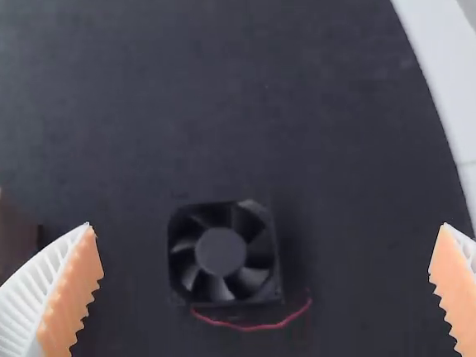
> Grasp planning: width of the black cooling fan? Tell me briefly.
It measures about 8.9 cm.
